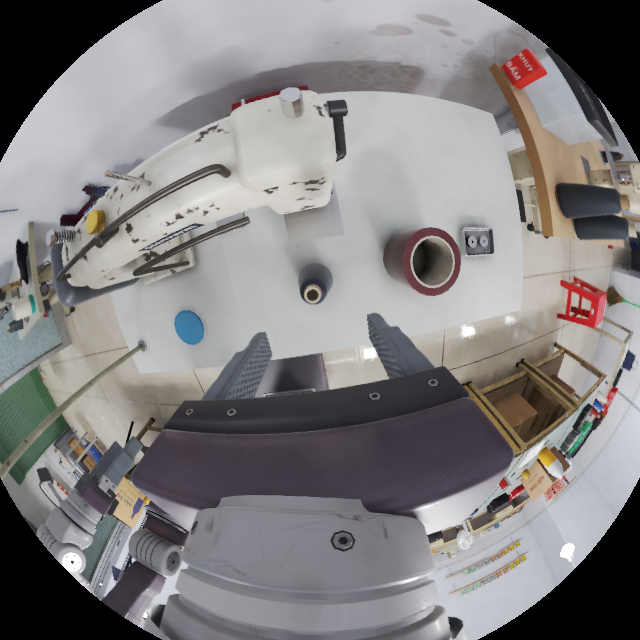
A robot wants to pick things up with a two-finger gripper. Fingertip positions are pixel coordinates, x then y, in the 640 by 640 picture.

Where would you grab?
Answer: [[293, 282], [335, 288]]

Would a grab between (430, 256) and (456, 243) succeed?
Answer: Yes

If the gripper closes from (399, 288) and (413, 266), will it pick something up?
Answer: Yes

